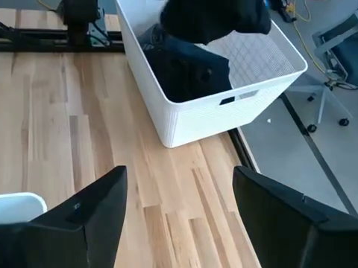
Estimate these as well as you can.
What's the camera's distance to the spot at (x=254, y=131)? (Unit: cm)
192.0 centimetres.
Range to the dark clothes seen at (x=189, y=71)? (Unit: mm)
529 millimetres.
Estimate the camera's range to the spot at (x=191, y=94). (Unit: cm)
52.2 centimetres.
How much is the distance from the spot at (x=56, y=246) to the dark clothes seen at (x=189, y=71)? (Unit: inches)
20.2 inches.
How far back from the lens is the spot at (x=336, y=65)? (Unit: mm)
1796 millimetres.
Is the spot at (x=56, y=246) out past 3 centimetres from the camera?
Yes.
